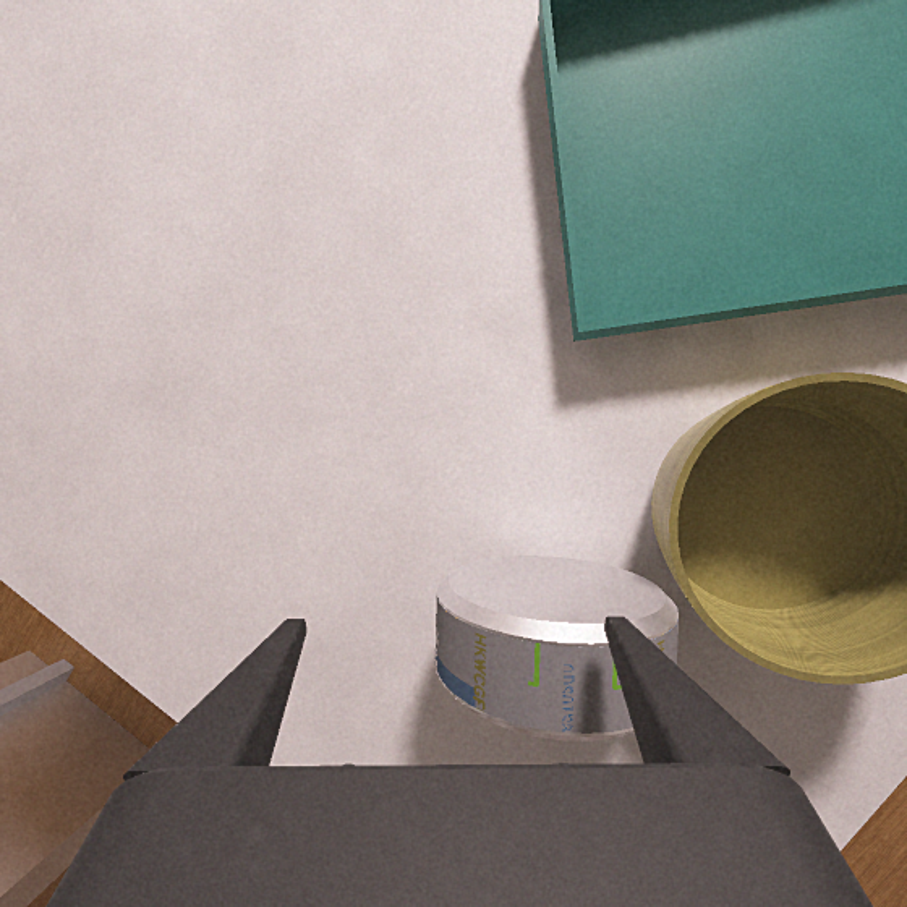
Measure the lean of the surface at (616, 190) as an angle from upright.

90°.

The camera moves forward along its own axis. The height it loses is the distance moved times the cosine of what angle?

9°.

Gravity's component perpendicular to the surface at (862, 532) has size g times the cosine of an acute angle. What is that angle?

0°.

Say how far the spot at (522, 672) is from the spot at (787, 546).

13.8 cm.

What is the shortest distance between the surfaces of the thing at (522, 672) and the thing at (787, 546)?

0.5 cm.

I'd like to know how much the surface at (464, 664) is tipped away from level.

42°.

